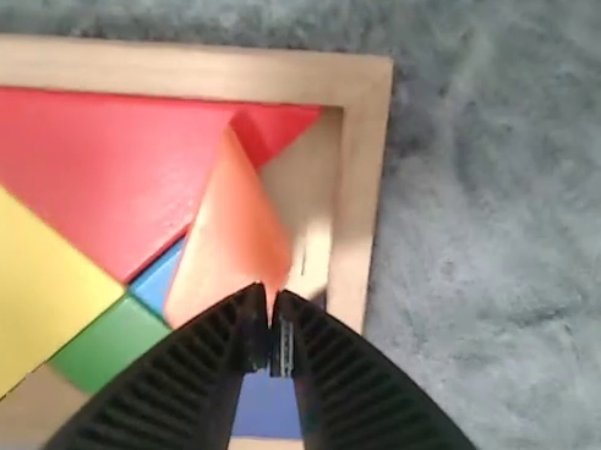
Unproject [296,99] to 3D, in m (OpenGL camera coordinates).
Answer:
(-0.001, 0.028, -0.121)

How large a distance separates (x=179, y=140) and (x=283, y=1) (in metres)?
0.04

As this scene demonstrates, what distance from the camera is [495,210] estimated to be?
140mm

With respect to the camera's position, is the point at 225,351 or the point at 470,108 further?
the point at 470,108

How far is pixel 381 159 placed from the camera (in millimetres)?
127

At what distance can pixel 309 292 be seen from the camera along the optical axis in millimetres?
144

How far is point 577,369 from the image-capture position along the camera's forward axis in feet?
0.53

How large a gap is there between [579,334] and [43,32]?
0.521 feet

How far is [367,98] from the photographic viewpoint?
0.12m

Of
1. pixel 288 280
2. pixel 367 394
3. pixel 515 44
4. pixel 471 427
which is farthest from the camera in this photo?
pixel 471 427

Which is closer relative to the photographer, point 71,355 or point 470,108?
point 470,108

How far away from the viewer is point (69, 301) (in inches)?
5.72

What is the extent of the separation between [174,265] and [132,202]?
0.062 ft

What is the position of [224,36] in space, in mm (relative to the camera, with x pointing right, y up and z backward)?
(-17, 43, -124)

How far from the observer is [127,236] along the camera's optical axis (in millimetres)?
136

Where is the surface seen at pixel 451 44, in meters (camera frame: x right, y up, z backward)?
(0.034, 0.040, -0.123)

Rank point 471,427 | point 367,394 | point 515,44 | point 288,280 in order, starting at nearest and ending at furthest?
1. point 367,394
2. point 515,44
3. point 288,280
4. point 471,427

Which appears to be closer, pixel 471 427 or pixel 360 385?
pixel 360 385

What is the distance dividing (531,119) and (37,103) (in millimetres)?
113

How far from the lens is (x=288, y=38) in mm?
124

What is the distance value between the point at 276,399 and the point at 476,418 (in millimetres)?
63

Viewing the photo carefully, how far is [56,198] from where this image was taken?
0.435ft
